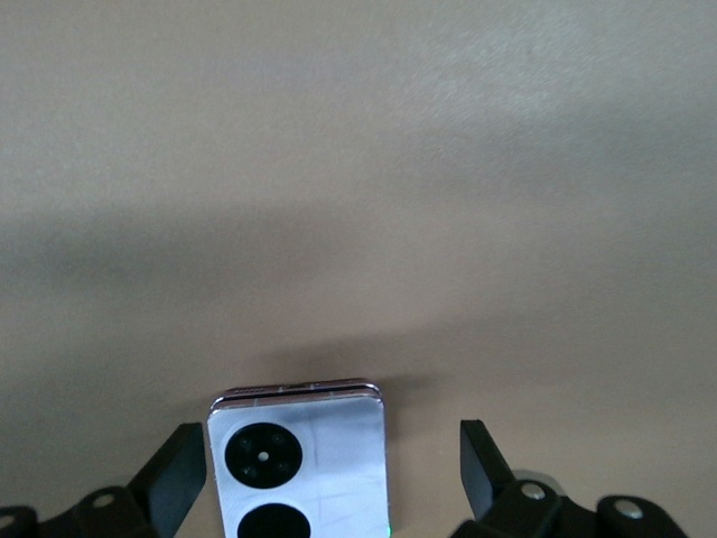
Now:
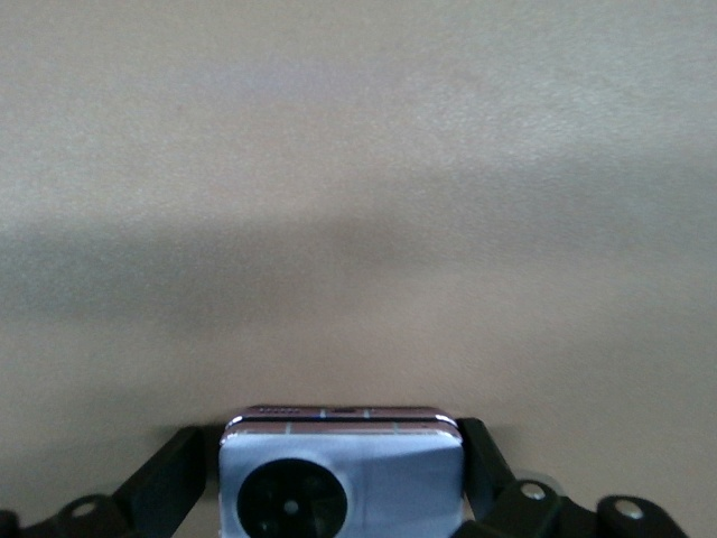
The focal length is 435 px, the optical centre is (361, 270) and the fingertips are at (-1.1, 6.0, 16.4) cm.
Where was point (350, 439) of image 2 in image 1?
[300, 406]
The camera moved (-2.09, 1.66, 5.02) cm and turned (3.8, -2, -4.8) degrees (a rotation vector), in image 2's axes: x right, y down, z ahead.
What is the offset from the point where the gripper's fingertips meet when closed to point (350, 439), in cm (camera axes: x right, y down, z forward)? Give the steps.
Same point in image 1: (300, 406)
Lens distortion: small
Without the rotation = (300, 406) rotated by (-3.8, 2, 4.8) degrees = (302, 433)
Disparity in x = 302 - 350 = -48 px
Pixels from centre = 302 - 361 = -59 px
Depth = (focal length · move right - pixels from centre · move ahead) / disparity = (435 · (-2.09) - (-59) · 5.02) / (-48) = (-909.15 - (-296.18)) / (-48) = -612.97 / (-48) = 12.8 cm
Right of the camera = (x - centre x) · depth / focal length = (350 - 361) · 12.8 / 435 = -0.3 cm
Down from the camera = (y - centre y) · depth / focal length = (439 - 270) · 12.8 / 435 = 5.0 cm
From the fingertips = (right, down, depth) - fingertips = (-0.3, 5.0, 12.8) - (-1.1, 6.0, 16.4) = (0.8, -1.0, -3.6) cm
Between the fingers? maybe
